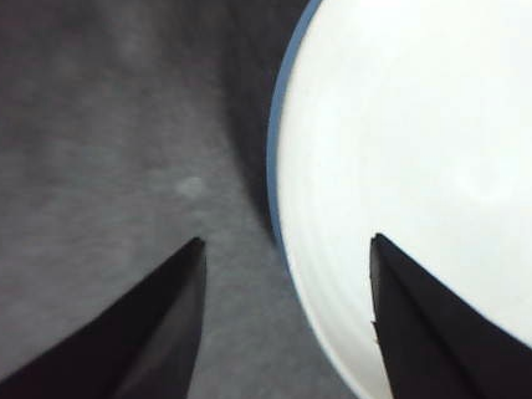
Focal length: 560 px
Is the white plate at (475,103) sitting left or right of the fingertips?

That's right.

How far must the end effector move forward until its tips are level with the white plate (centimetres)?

Around 11.8 cm forward.

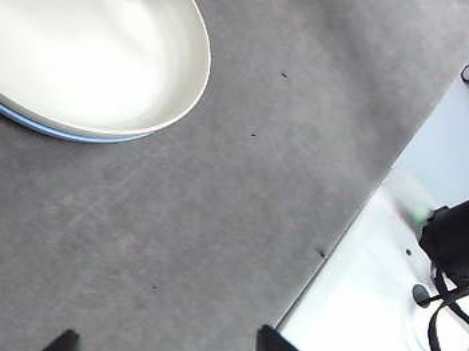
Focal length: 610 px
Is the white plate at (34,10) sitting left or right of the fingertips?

That's left.

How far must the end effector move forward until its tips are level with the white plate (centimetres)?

Around 32.6 cm forward.

